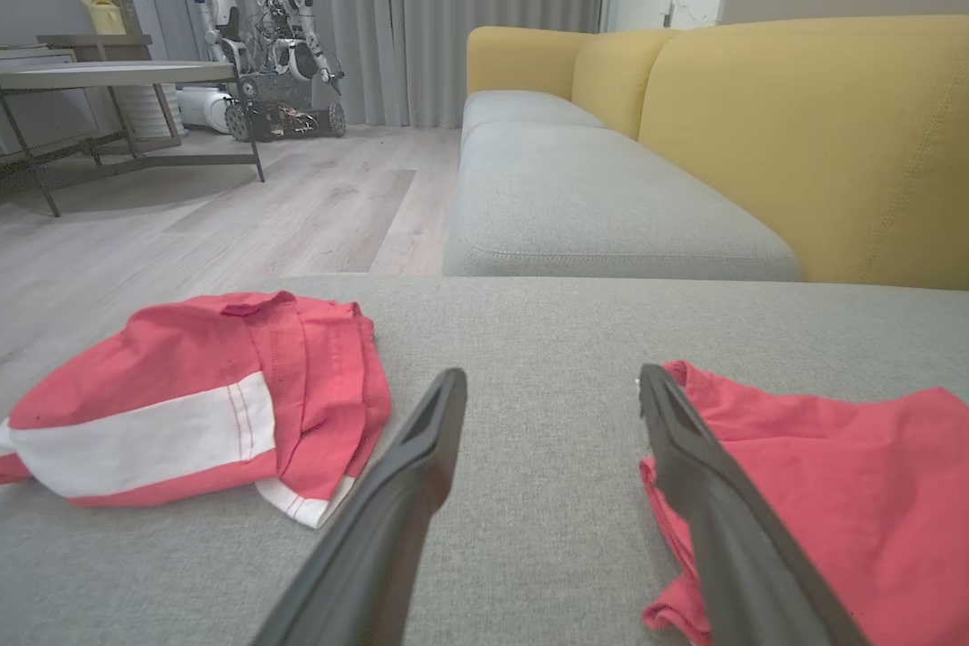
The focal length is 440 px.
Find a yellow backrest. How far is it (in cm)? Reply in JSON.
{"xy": [886, 131], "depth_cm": 59.1}
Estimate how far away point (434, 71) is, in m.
3.213
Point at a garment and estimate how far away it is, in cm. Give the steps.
Location: (229, 396)
Opposite edges: (177, 499), (195, 298)
Apparent size = √((195 - 177)² + (499 - 298)²) = 202 px
Real size ≈ 10.1 cm
Depth = focal length × real size / apparent size = 440 × 10.1 / 202 = 22.0 cm
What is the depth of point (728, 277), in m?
0.664
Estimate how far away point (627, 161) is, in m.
1.004
